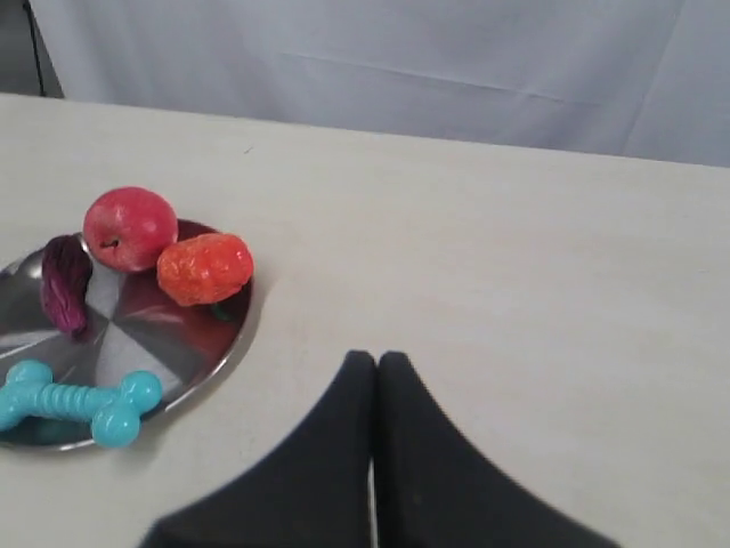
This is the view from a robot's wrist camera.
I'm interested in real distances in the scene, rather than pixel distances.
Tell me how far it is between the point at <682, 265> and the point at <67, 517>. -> About 533 millimeters, straight-line.
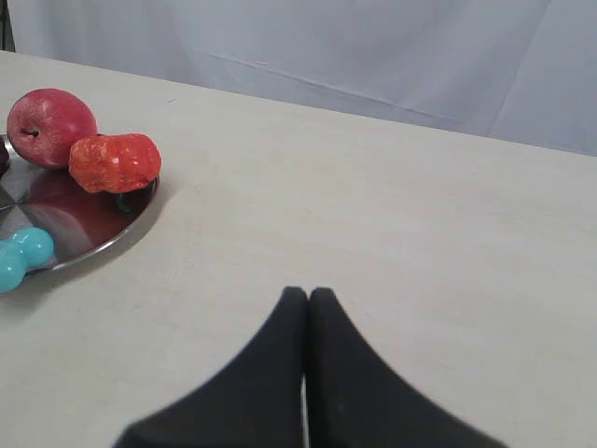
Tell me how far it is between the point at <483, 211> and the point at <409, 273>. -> About 141 millimeters, straight-line.
